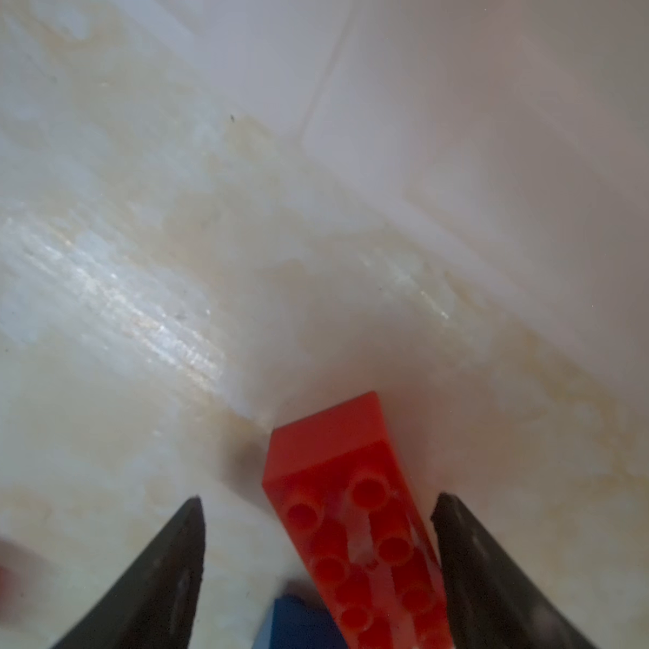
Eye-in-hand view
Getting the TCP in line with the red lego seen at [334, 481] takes 0.5 cm right and 1.8 cm up.
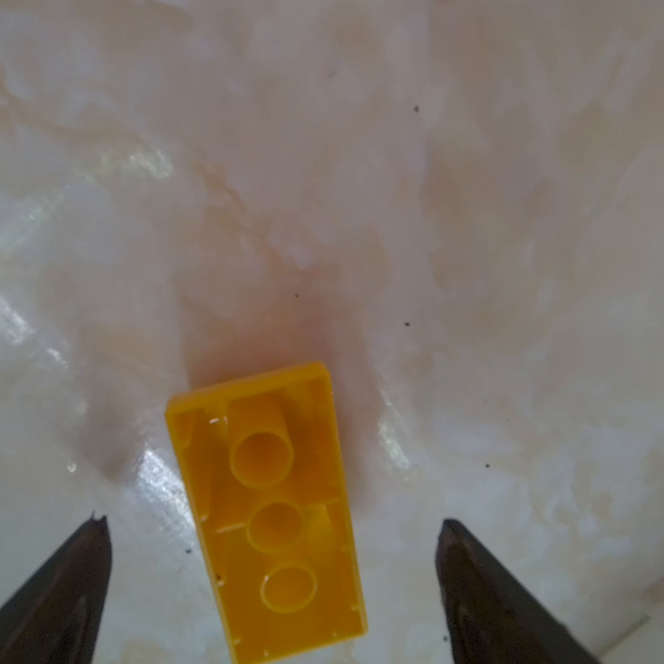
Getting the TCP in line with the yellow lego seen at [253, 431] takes 0.3 cm left and 2.6 cm up.
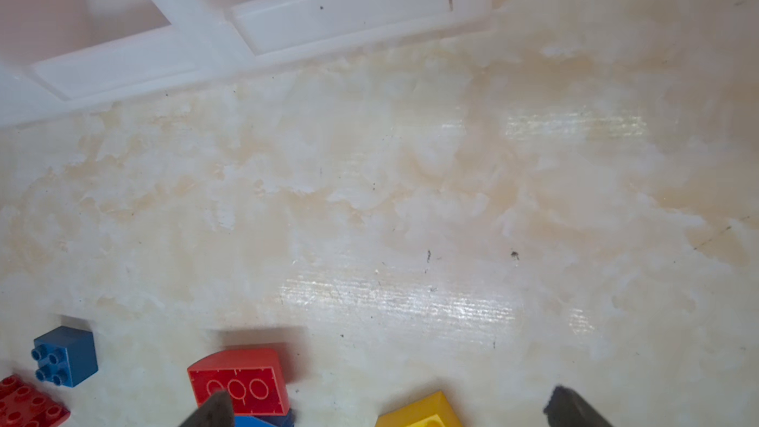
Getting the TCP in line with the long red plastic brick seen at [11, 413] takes 29.5 cm left and 17.8 cm down.
